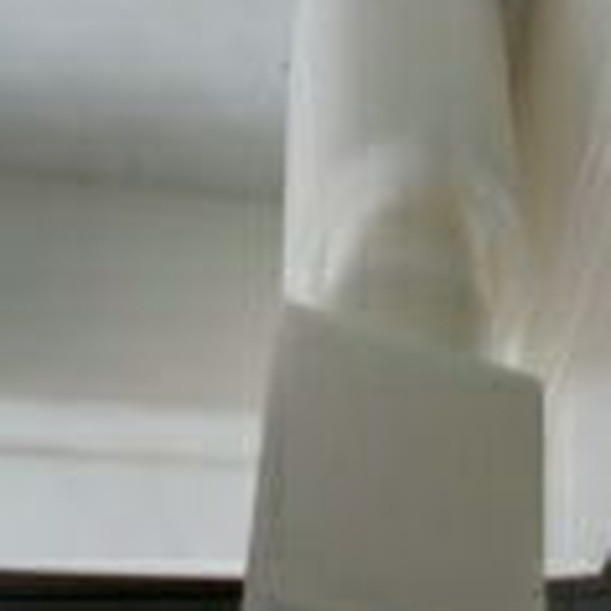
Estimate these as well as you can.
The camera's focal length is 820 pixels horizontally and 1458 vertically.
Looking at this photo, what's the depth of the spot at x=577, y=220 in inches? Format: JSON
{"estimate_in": 4.2}
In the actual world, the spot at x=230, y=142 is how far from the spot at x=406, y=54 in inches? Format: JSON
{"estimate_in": 1.5}
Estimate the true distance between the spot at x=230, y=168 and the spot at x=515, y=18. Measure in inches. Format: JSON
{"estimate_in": 1.8}
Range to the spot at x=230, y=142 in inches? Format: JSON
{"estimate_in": 5.1}
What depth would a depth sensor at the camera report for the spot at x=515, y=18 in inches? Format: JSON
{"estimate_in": 4.6}
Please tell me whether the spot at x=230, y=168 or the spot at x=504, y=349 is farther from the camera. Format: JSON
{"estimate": "spot at x=230, y=168"}
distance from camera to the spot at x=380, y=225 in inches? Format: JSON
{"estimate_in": 3.8}
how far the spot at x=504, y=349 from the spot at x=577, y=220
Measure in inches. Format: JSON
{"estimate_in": 0.6}
